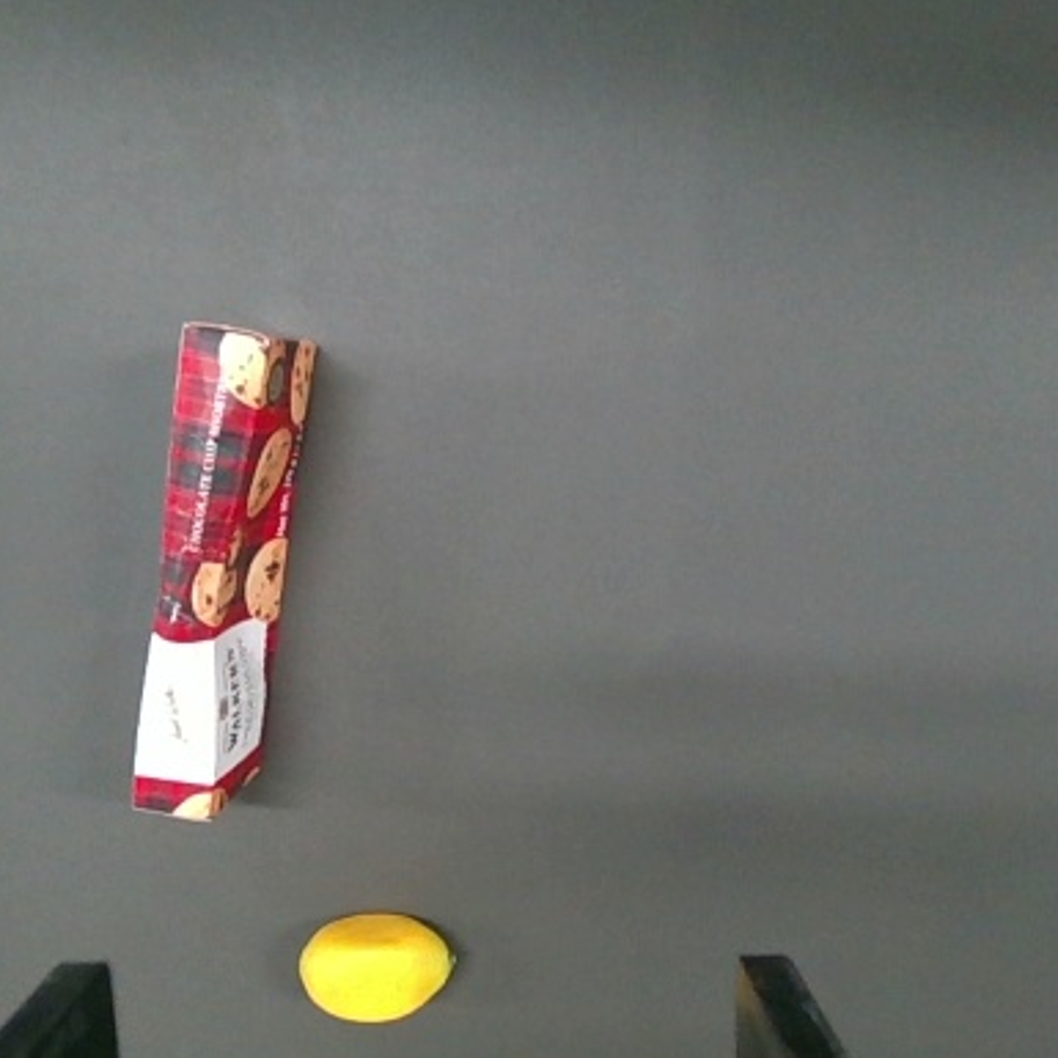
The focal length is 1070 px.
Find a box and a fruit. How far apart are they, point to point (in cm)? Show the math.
Box: at (226, 567), depth ~ 48.4 cm
Fruit: at (375, 968), depth ~ 55.7 cm
Difference across the image ~ 21.5 cm
Depth difference = 55.7 - 48.4 = 7.3 cm
Straight-line distance = sqrt(difference across the image**2 + depth difference**2) = sqrt(21.5**2 + 7.3**2) = 22.7 cm
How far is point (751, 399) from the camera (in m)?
0.54
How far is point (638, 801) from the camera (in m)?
0.58
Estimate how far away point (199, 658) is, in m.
0.48
